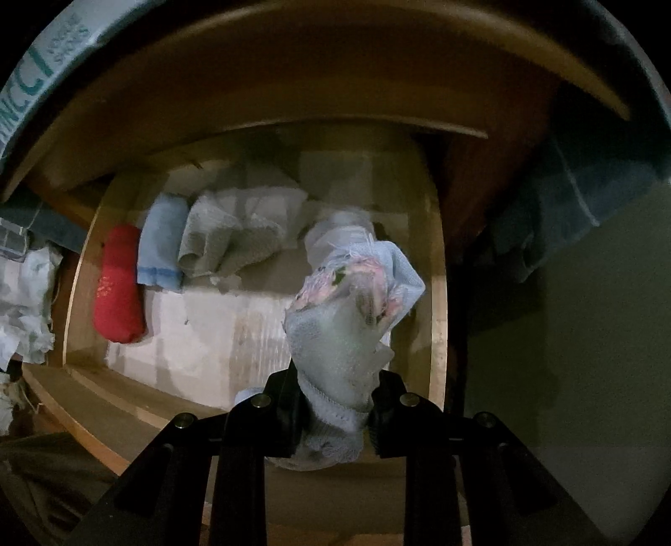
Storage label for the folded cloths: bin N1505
1. Okay, point (230,224) versus point (379,309): which one's closer to the camera?
point (379,309)
2. Tell me the distance between the open wooden drawer located at (436,294) and point (202,251). In cm, please.
19.0 cm
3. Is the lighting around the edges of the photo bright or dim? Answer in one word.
Dim
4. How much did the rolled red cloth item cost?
The photo doesn't show what the red item cost, so I can't tell.
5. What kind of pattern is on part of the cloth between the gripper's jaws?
Part of it has a pinkish, flower-like pattern with a bit of green.
6. From where this photo was taken, how far away is point (202,251) (cm)?
20.6 cm
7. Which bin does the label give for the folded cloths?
The label says the folded cloths go in bin N1505.
8. The open wooden drawer located at (436,294) — depth (cm)?
14.8 cm
